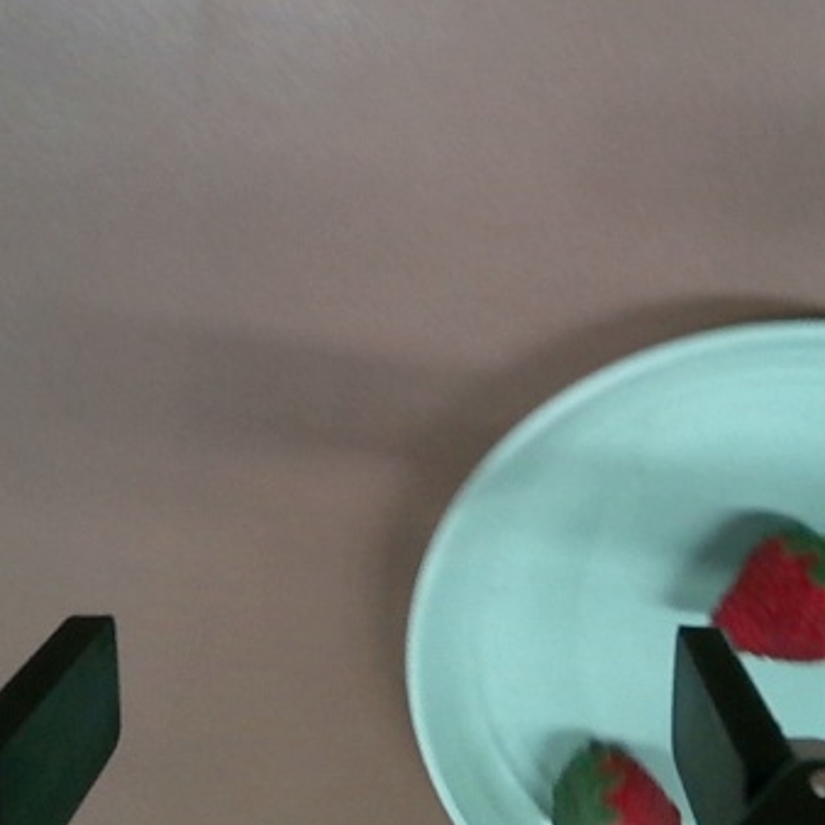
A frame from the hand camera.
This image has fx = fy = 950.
Q: Work out how much the end effector should move sideways and vertically to point at the berries at (616, 804).
A: 5.4cm right and 8.0cm down.
Q: How far does the TCP still need to travel forward to reach the level of the berries at (616, 804)?
A: Approx. 9.0cm.
